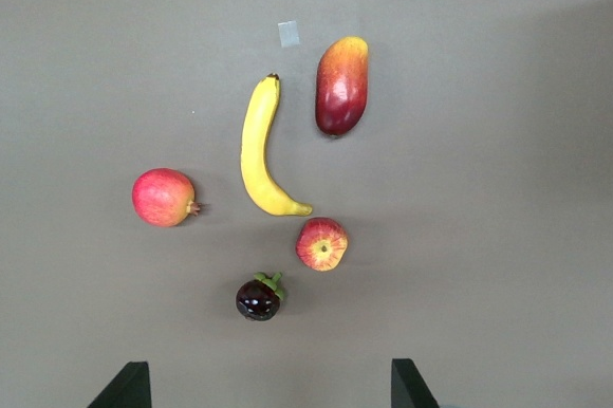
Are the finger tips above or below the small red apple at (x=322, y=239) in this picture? below
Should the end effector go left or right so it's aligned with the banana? left
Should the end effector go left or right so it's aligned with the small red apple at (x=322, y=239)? right
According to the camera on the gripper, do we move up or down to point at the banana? up
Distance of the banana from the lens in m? 0.540 m
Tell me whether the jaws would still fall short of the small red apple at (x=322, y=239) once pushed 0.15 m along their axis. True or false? true
